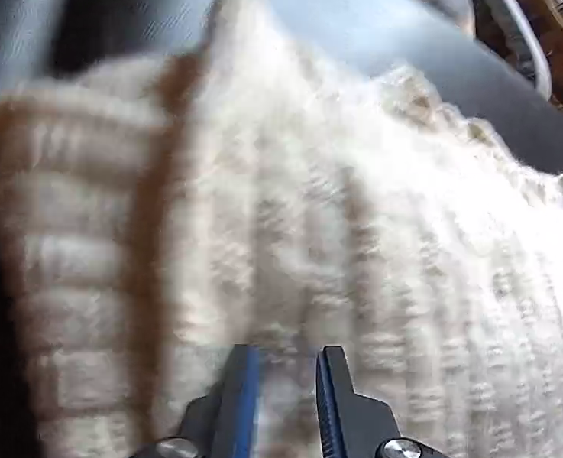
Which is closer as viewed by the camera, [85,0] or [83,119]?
[83,119]

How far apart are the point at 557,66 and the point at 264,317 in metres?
1.28

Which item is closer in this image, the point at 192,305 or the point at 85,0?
the point at 192,305

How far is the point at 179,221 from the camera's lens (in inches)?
5.13

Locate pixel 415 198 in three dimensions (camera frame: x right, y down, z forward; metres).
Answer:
(0.058, -0.013, 0.199)

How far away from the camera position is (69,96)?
135 millimetres

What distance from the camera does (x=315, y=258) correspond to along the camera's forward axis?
0.16 meters

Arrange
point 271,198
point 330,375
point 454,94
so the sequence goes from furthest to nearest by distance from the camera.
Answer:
point 454,94, point 271,198, point 330,375

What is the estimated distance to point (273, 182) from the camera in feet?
0.52

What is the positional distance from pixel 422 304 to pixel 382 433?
9.4cm

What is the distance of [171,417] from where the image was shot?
0.11m

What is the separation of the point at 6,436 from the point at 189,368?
0.212 ft

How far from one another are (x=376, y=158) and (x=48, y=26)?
15.7 centimetres

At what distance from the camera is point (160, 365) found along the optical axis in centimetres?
11.6

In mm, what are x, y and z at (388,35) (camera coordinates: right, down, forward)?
(80, -145, 328)

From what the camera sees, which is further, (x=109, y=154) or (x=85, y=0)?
(x=85, y=0)

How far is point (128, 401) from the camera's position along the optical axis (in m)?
0.11

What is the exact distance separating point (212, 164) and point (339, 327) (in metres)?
0.07

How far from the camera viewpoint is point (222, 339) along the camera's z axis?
0.416 feet

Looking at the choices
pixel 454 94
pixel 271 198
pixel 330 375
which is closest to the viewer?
pixel 330 375

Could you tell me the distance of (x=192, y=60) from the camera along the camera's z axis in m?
0.16

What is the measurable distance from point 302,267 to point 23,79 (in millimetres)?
131

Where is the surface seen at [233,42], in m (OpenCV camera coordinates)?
(-0.018, -0.070, 0.167)
